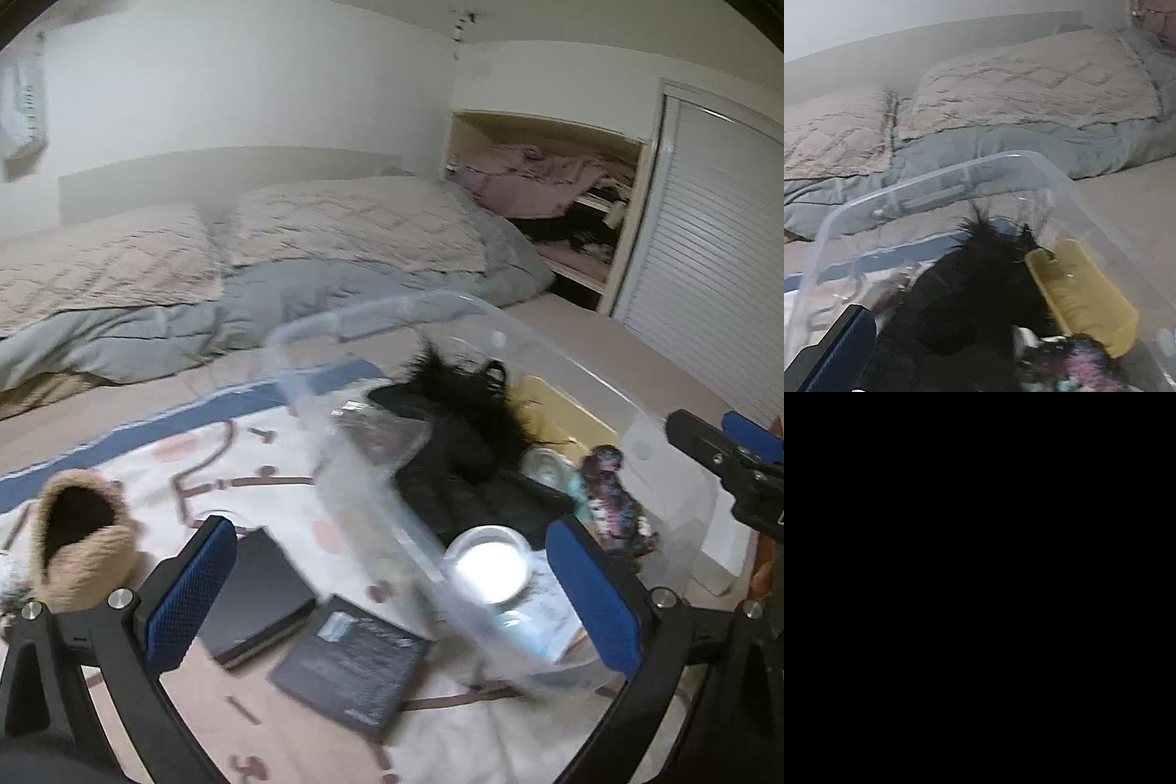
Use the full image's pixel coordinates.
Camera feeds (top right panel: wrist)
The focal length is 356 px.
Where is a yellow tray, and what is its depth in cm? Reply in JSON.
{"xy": [1083, 294], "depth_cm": 27.6}
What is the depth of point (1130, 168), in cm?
83.3
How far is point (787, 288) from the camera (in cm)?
54.2
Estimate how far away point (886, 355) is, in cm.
24.7
